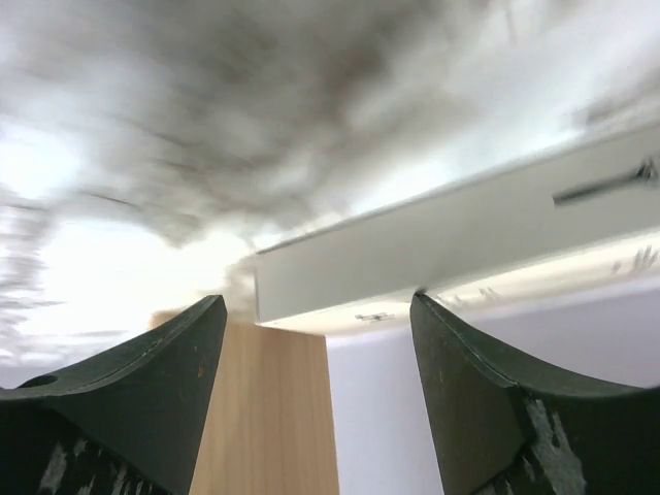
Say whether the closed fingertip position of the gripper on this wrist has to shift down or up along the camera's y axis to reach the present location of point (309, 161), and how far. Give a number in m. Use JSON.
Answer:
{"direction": "up", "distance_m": 0.046}

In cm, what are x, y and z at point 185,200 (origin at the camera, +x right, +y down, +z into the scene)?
(-4.9, -1.6, 13.5)

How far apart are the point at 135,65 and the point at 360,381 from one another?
0.470 metres

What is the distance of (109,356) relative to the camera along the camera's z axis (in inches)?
3.51

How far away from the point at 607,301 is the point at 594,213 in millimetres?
326

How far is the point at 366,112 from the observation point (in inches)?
4.00

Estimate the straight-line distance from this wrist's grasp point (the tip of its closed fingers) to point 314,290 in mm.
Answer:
15

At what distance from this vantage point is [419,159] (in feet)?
0.406

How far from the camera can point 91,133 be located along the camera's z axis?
0.325 feet

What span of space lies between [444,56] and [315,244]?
0.319ft

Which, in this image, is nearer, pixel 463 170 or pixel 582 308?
pixel 463 170

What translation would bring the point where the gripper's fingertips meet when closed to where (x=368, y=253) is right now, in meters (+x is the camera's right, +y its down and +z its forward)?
(0.020, -0.018, 0.004)

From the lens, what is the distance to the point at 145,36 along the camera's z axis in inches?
2.96

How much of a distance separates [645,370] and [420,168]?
14.05 inches

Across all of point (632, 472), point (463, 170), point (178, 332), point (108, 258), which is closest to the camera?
point (632, 472)

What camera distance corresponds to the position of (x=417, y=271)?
5.42 inches

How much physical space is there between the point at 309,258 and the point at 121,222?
0.072 m

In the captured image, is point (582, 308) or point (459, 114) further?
point (582, 308)

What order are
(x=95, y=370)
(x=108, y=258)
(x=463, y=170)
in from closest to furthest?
(x=95, y=370) < (x=463, y=170) < (x=108, y=258)

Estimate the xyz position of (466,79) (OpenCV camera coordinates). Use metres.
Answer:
(0.031, -0.039, 0.093)

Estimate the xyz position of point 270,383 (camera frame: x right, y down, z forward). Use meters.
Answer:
(-0.052, 0.112, 0.341)

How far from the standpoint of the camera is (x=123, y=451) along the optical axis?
0.076 meters

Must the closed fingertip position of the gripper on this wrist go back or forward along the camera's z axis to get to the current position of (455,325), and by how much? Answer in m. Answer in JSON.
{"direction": "back", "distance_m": 0.041}

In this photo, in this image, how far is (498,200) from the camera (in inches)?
5.15

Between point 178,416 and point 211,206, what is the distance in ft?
0.226

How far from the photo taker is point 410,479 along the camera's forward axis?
44.3cm

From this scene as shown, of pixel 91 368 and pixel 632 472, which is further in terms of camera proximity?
pixel 91 368
